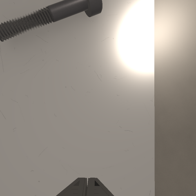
Operator: What's the distance between the bolt @ (47, 16) and the point at (83, 165) in centimeters?
Robot: about 14.6 centimeters
Operator: what is distance of the bolt @ (47, 16) to the camera
(Unit: centimeters)
Robot: about 18.5 centimeters
Operator: How far off is the point at (133, 31) from whoever took this picture in centimeters?
Robot: about 21.5 centimeters
Operator: Depth of the point at (148, 124) from the viewer in centimeters?
Robot: about 20.3 centimeters
